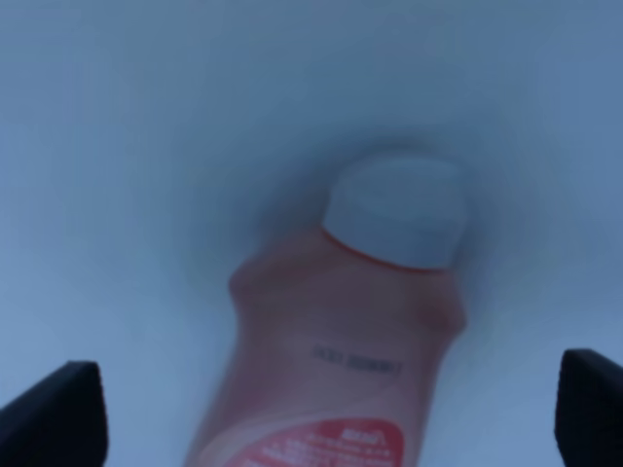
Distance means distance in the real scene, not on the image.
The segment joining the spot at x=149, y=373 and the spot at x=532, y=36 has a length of 137 mm.
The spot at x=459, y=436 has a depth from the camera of 171 mm.
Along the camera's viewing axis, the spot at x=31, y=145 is 159 mm out.
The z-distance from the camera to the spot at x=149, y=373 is 172 mm.
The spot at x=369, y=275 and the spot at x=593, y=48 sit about 78 mm from each other.
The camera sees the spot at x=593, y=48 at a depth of 146 mm.
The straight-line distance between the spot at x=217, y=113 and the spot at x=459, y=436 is 113 mm.
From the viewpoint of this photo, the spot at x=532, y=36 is 146 mm away.
